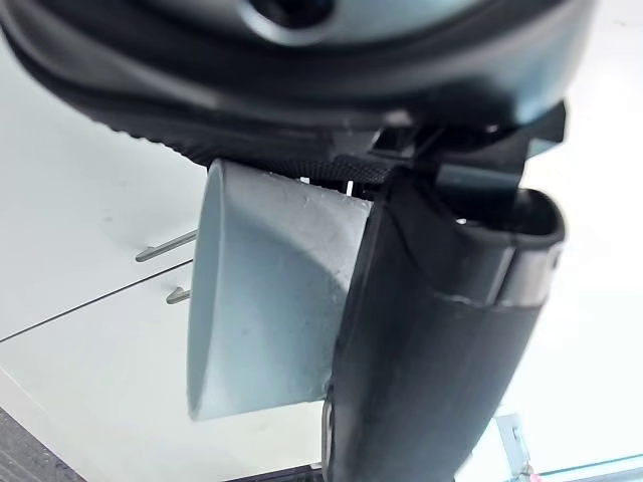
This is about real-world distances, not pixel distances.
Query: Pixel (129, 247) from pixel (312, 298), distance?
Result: About 18.1 in.
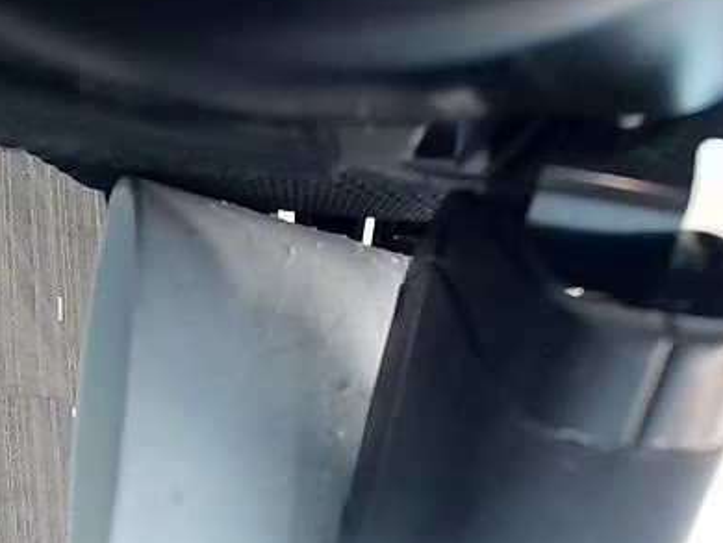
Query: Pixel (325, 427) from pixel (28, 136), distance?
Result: About 2.2 in.
